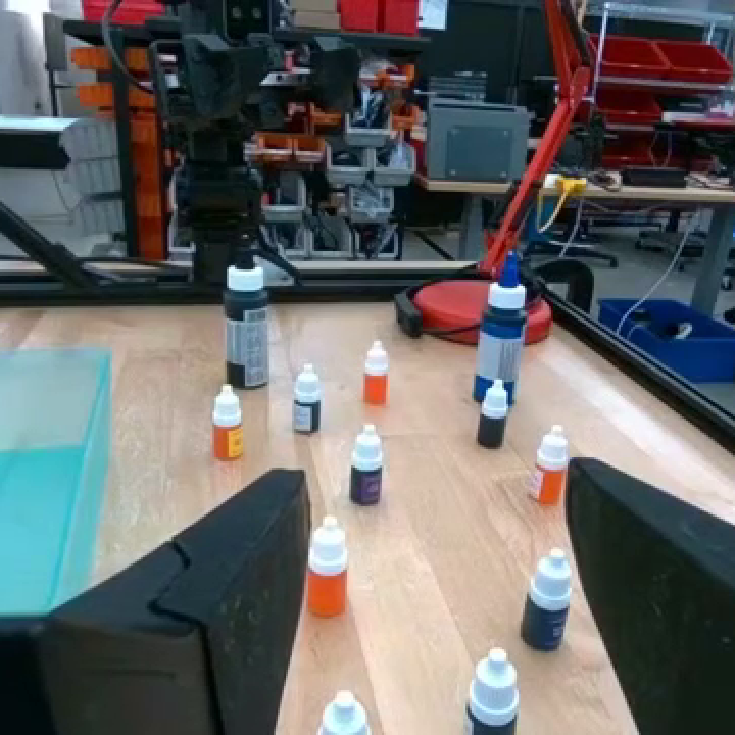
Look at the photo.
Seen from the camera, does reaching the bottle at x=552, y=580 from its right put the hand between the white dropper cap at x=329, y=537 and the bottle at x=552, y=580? no
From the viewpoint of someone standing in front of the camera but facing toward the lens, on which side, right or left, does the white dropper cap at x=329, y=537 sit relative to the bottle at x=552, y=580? right
